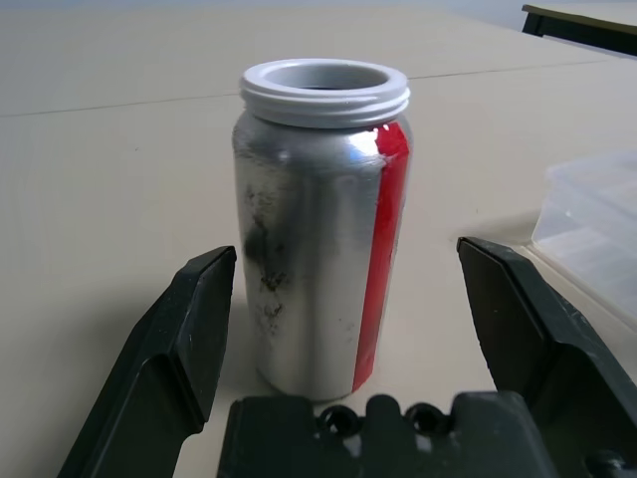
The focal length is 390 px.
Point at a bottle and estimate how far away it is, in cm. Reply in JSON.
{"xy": [324, 229], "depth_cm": 10.7}
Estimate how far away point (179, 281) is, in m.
0.097
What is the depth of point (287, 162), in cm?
9.8
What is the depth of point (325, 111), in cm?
9.4
